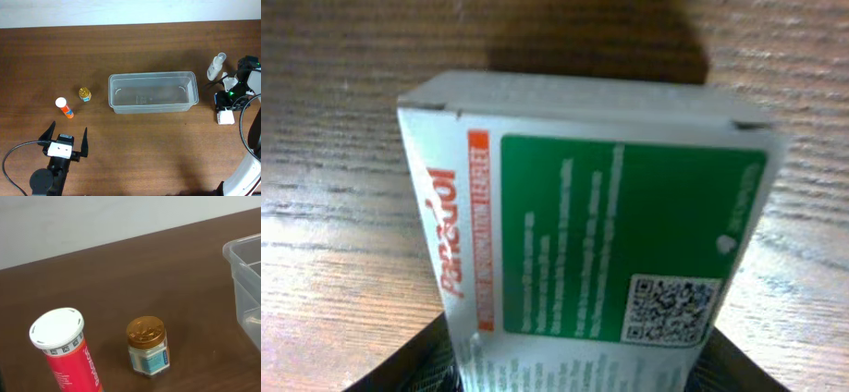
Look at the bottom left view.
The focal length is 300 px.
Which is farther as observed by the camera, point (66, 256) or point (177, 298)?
point (66, 256)

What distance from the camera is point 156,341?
289 mm

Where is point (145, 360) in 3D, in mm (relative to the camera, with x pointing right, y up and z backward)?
(15, -65, -301)

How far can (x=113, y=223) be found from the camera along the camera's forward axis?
60.5 cm

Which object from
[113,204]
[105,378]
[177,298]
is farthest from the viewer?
[113,204]

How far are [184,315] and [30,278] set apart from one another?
0.315 metres

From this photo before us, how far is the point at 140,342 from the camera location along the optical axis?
0.951ft

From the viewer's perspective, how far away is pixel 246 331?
12.88 inches

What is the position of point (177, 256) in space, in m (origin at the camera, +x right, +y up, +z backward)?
(0.083, 0.068, -0.521)

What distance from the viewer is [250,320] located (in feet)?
0.997

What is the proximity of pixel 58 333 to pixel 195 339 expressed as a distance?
0.674 feet

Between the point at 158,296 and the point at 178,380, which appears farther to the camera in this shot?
the point at 158,296

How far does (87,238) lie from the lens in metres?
0.615

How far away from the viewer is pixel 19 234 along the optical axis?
1.933ft

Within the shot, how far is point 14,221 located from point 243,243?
17.44 inches

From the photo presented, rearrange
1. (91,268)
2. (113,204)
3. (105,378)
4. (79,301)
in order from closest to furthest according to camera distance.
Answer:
(105,378) < (79,301) < (91,268) < (113,204)

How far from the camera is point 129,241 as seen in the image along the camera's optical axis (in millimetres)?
612

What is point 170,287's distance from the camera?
1.447 feet

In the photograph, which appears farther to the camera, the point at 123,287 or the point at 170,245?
the point at 170,245

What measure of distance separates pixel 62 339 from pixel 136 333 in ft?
0.424

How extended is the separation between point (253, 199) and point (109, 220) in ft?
1.052

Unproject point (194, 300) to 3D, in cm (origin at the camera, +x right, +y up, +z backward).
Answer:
(8.8, -0.9, -40.4)

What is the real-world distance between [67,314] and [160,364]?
5.95 inches
